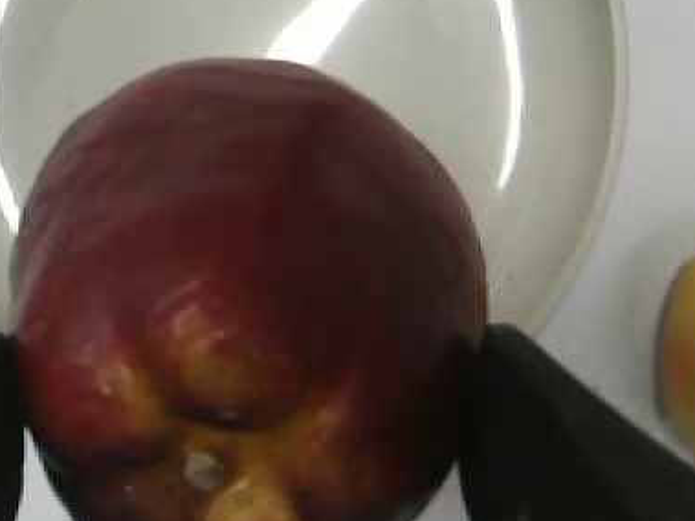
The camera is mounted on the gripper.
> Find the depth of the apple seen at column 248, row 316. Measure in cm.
approx. 9.8 centimeters
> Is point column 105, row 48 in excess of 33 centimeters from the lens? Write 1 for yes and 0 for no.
0
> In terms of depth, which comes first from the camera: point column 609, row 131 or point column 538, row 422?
point column 538, row 422
